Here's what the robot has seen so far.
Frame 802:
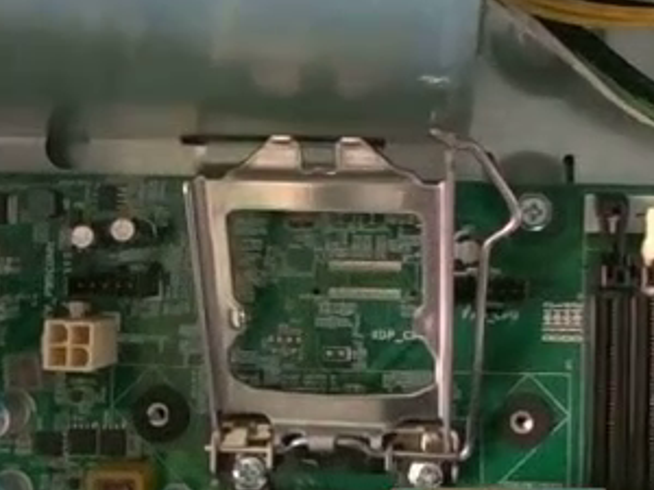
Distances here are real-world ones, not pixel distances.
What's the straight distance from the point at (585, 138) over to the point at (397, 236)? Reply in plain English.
I'd say 4.7 centimeters.
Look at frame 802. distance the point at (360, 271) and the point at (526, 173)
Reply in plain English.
Best guess: 4.2 centimeters.
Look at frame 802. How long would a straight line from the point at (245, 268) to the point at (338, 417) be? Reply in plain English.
The distance is about 3.6 centimeters.
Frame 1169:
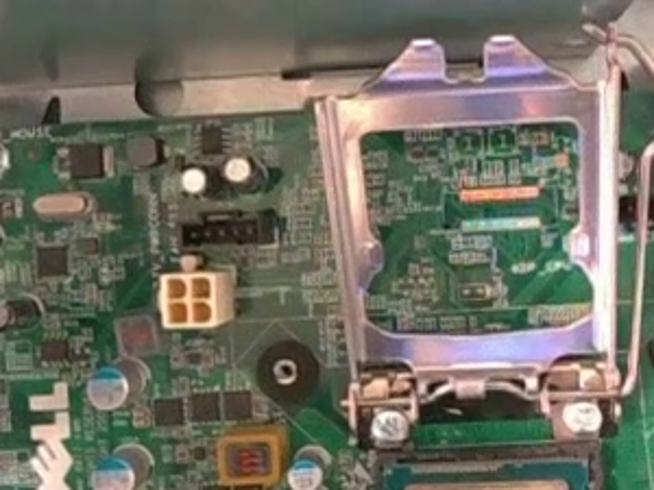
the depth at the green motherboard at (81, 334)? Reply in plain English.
Approximately 17.5 centimeters.
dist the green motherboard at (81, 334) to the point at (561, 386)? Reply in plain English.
Close to 9.2 centimeters.
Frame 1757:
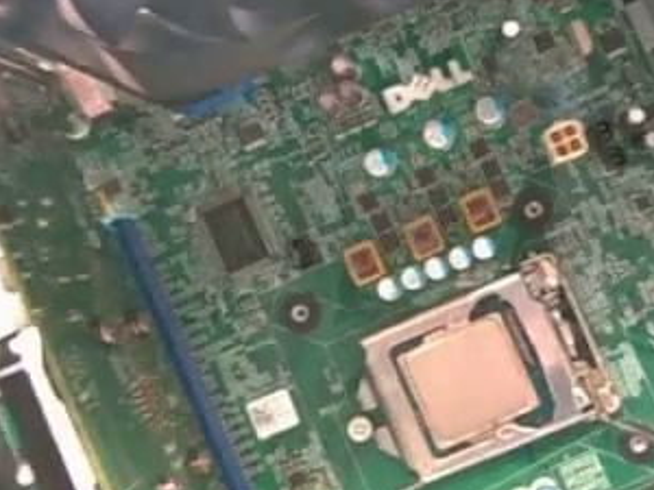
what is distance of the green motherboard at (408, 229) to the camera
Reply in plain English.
Its depth is about 24.8 centimeters.
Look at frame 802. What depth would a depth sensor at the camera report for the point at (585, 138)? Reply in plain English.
About 18.4 centimeters.
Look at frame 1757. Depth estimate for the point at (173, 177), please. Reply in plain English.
Approximately 26.6 centimeters.
